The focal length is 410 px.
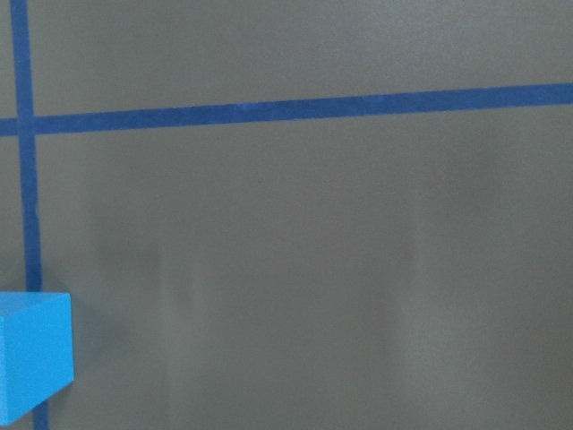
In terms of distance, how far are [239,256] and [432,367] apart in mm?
115

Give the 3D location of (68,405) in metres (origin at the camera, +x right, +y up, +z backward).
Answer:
(-0.124, -0.109, -0.234)

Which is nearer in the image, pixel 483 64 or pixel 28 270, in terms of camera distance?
pixel 483 64

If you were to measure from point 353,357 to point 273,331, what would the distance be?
0.143 feet

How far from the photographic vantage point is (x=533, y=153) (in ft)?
0.661

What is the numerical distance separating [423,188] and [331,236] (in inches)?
2.05

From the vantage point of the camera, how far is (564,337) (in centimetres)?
20.3

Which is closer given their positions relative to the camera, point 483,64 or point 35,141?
point 483,64

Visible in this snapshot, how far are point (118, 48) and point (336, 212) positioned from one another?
0.146m

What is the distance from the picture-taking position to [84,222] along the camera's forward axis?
228 millimetres

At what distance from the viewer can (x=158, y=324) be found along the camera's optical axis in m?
0.226

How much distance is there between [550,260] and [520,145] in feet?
0.191

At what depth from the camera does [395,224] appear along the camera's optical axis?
0.689 feet

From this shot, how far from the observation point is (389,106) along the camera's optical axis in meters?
0.208

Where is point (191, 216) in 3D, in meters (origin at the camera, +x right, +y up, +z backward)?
(-0.051, -0.001, -0.222)

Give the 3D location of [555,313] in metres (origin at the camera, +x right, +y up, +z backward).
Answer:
(0.133, -0.050, -0.203)

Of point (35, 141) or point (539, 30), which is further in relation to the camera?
point (35, 141)

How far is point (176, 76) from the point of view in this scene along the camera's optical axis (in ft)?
0.720

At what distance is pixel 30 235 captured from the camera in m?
0.232

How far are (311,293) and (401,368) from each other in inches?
2.37

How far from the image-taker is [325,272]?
21.5 centimetres
